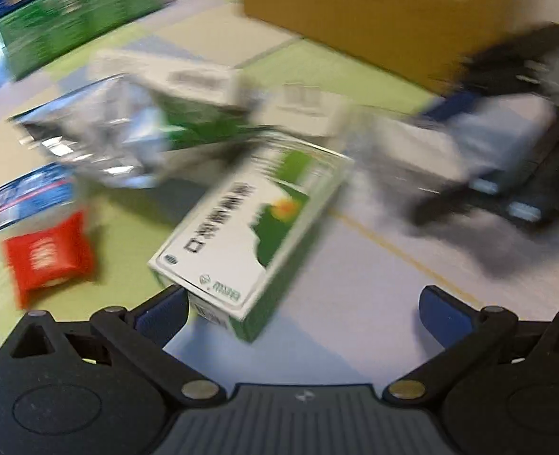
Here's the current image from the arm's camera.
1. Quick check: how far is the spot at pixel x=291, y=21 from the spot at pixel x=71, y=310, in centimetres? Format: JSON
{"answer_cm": 37.0}
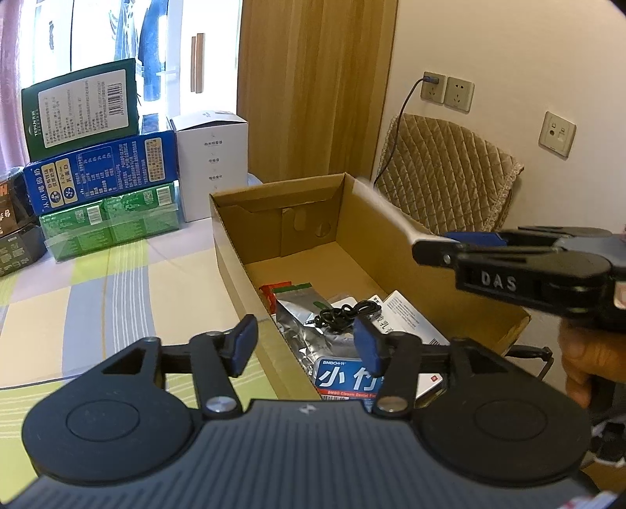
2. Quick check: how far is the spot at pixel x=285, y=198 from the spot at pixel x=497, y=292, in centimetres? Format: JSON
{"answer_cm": 32.6}
